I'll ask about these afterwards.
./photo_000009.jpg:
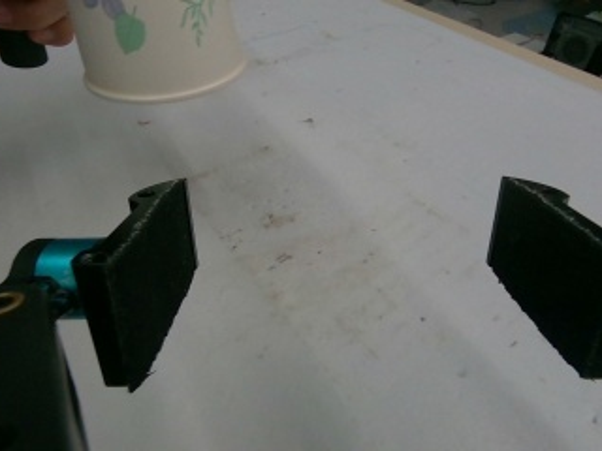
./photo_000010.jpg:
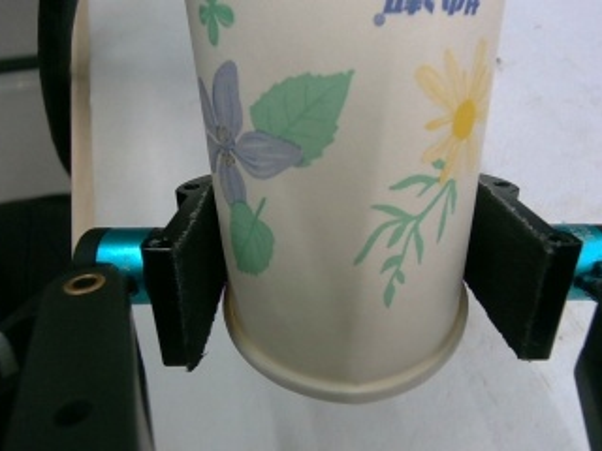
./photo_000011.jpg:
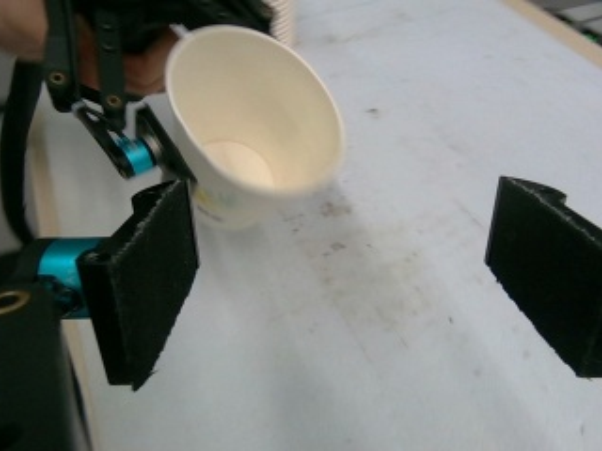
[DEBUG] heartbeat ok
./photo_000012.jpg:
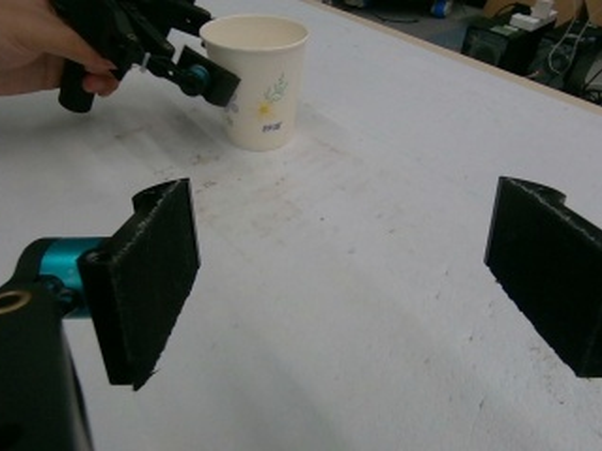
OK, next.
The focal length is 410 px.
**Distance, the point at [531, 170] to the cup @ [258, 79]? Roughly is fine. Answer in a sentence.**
The distance of the point at [531, 170] from the cup @ [258, 79] is about 22 cm.

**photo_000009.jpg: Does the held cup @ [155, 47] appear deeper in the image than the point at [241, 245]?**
No.

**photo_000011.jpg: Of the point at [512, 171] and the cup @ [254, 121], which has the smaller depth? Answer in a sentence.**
Of the point at [512, 171] and the cup @ [254, 121], the one in front from the camera's view is the cup @ [254, 121].

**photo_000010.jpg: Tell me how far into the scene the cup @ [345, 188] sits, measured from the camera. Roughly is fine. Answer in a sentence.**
The cup @ [345, 188] has a depth from the camera of 7 cm.

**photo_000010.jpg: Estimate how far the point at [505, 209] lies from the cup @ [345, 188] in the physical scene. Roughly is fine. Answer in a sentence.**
From the cup @ [345, 188] to the point at [505, 209] it is 4 cm.

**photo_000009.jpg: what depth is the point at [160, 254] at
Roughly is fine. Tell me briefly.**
The depth at the point at [160, 254] is 9 cm.

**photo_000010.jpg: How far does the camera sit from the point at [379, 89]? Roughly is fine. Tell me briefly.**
The point at [379, 89] is at a depth of 6 cm.

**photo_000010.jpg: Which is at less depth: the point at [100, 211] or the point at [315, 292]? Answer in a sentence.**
When the point at [100, 211] and the point at [315, 292] are compared by distance to the camera, the closer is the point at [315, 292].

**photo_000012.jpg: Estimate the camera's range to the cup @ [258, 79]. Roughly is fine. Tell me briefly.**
Measured from the camera, the cup @ [258, 79] is 27 cm away.

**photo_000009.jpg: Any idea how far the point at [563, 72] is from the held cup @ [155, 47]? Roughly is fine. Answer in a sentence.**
Going straight from the point at [563, 72] to the held cup @ [155, 47] covers 40 cm.

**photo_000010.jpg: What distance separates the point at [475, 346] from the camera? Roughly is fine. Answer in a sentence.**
The point at [475, 346] appears at a camera distance of 16 cm.

